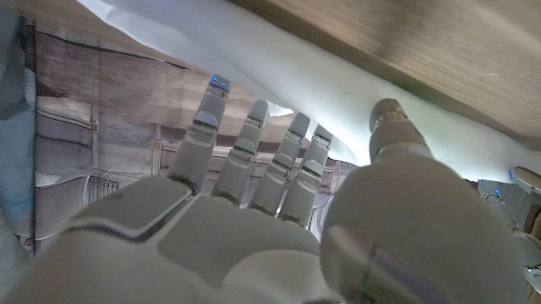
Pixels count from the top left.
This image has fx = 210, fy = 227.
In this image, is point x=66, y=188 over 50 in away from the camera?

no

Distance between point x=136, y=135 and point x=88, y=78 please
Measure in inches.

7.2 in or so.

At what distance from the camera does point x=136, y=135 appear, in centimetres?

Point x=136, y=135 sits about 62.4 cm away.

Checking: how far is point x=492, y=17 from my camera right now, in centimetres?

Depth: 7.2 cm.

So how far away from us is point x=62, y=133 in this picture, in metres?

About 0.581 m.

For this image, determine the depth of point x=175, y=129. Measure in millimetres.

634 mm or so.

